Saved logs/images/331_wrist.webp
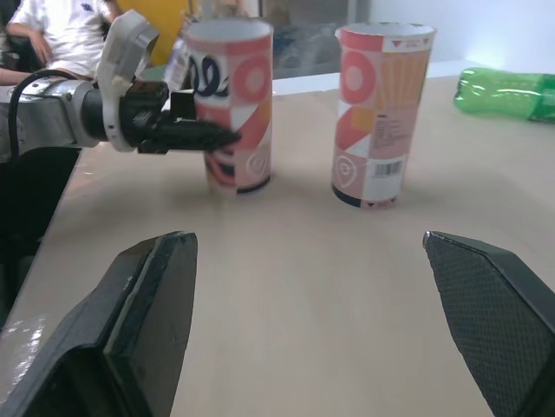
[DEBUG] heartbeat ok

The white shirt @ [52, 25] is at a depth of 49 inches.
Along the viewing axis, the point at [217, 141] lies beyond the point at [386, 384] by 5 inches.
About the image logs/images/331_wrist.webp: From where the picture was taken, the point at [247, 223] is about 12 inches away.
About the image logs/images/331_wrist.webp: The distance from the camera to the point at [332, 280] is 10 inches.
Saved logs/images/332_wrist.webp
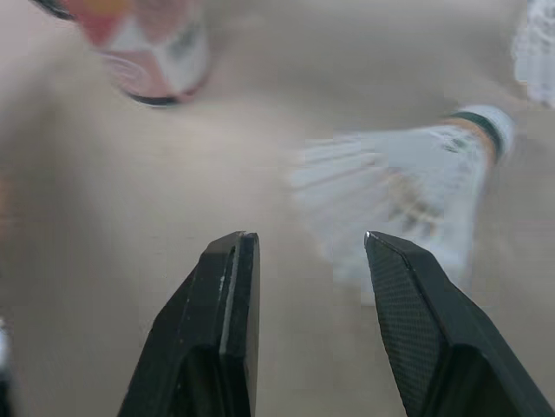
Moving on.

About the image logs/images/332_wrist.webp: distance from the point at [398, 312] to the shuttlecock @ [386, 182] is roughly 3 inches
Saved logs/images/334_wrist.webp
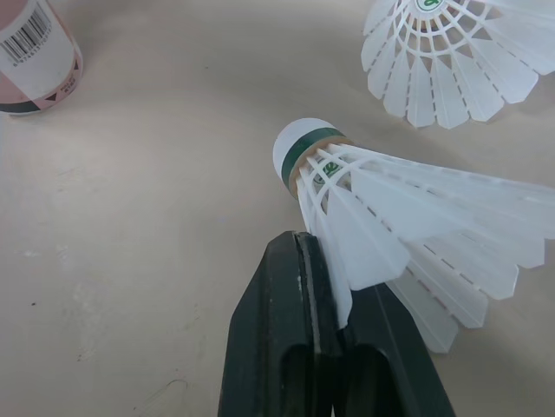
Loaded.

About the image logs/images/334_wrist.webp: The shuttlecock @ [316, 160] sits 4 inches from the camera.
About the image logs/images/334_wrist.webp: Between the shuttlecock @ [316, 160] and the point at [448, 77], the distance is 3 inches.
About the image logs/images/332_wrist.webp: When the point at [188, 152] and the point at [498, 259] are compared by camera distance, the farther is the point at [188, 152].
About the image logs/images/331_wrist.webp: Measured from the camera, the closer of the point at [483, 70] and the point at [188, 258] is the point at [188, 258].
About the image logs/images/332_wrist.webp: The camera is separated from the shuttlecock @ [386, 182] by 5 inches.
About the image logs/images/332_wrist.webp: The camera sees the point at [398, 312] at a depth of 3 inches.
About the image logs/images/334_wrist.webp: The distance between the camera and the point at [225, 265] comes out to 4 inches.
